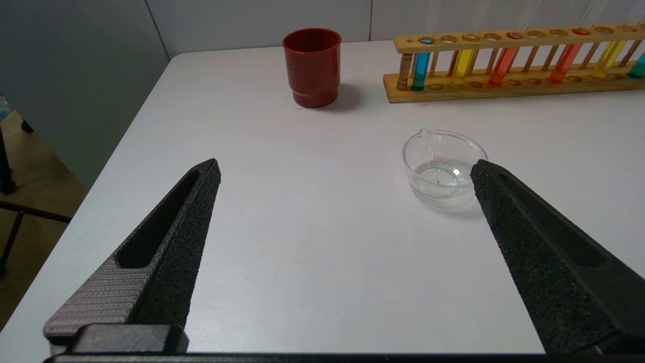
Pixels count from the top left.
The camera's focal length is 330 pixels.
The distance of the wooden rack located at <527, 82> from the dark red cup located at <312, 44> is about 0.330 meters.
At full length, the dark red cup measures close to 0.115 meters.
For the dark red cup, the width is 0.073 meters.
